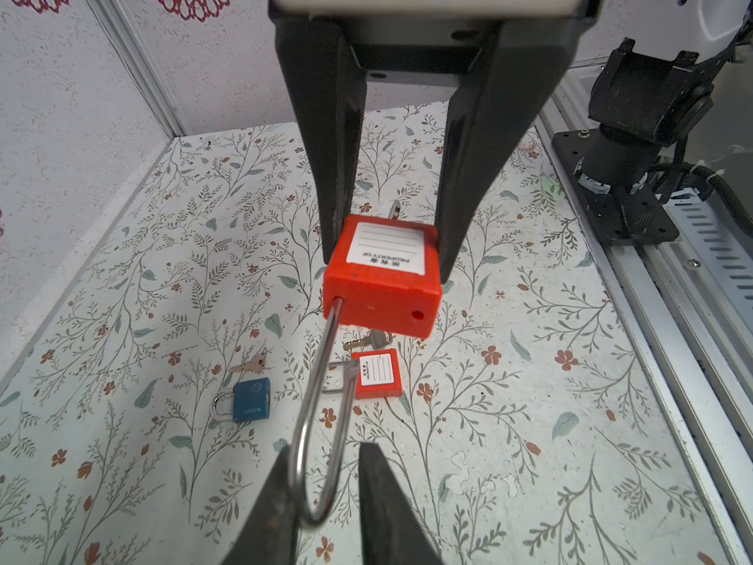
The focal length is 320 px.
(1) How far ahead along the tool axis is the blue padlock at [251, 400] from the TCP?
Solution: The blue padlock at [251, 400]: 0.170 m.
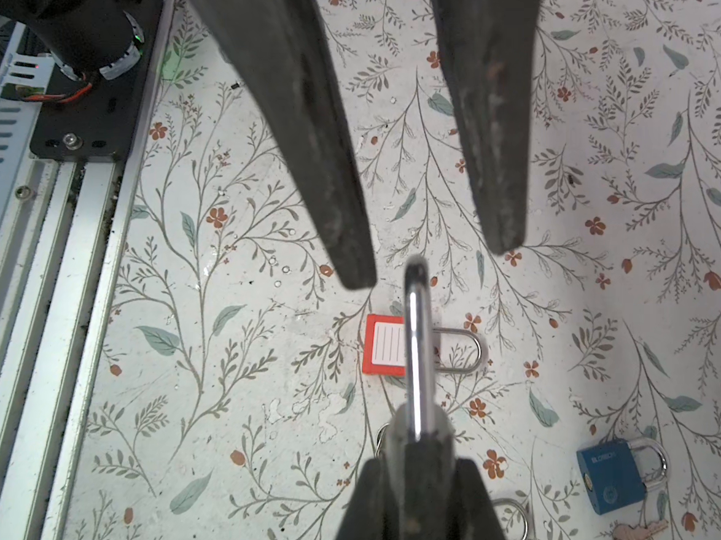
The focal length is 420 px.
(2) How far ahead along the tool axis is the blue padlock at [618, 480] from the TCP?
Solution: The blue padlock at [618, 480]: 0.120 m.
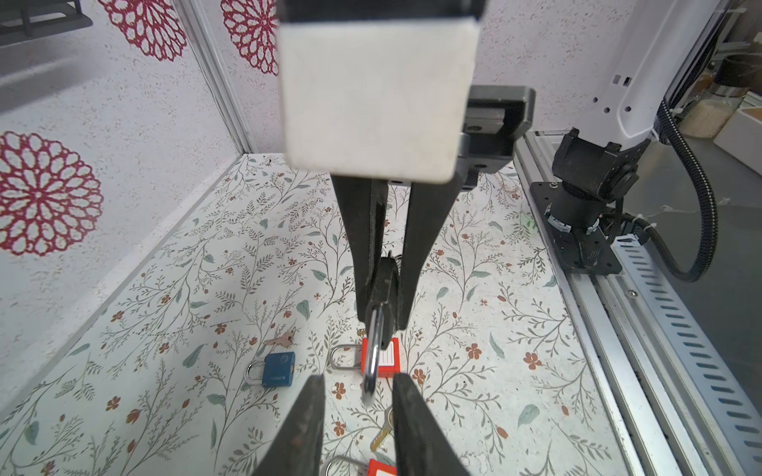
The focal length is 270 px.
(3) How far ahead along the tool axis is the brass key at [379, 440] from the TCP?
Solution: The brass key at [379, 440]: 0.096 m.
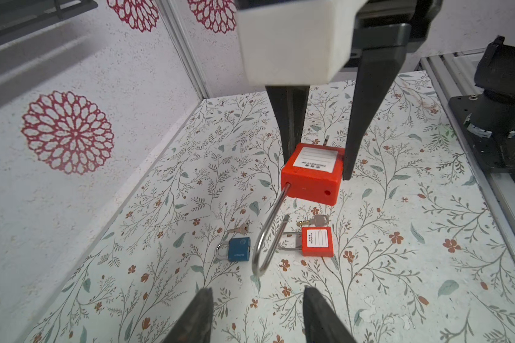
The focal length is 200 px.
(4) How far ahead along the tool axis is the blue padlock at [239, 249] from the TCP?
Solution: The blue padlock at [239, 249]: 0.197 m.
